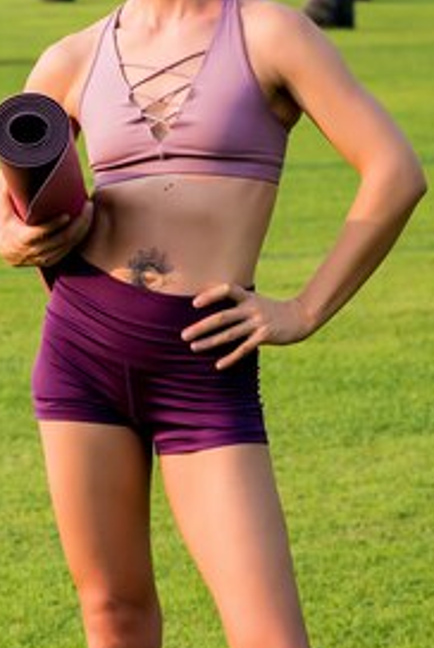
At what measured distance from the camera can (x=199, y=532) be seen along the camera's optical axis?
3.93 m

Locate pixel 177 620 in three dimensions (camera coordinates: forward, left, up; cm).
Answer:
(650, 11, -86)

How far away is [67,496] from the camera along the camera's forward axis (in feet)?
13.1

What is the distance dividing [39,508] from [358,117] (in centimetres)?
408

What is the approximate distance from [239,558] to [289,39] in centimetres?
90

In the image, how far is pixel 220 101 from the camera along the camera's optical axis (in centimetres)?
392

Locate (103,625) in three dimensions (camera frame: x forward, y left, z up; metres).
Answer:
(4.10, 0.21, -0.55)

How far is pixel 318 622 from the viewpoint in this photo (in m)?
6.41

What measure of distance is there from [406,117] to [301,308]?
56.4ft

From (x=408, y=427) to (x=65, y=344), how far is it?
5.01 m

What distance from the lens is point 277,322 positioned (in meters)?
3.89

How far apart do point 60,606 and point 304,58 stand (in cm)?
312

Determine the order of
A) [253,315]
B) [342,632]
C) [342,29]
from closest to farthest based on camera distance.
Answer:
[253,315] < [342,632] < [342,29]

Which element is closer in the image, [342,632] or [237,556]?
[237,556]

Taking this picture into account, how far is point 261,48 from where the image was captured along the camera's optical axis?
12.8 ft

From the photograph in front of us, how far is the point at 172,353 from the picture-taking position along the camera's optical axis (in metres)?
3.91

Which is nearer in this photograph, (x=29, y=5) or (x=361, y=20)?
(x=361, y=20)

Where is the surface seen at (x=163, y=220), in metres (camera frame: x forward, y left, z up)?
(3.93, 0.09, 0.18)

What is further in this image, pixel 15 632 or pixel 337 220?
pixel 337 220

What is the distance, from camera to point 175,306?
3906 mm

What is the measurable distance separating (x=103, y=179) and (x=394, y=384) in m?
5.83

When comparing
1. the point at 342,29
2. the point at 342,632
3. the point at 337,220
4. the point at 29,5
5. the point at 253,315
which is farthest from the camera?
the point at 29,5

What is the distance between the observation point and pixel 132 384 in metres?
3.94
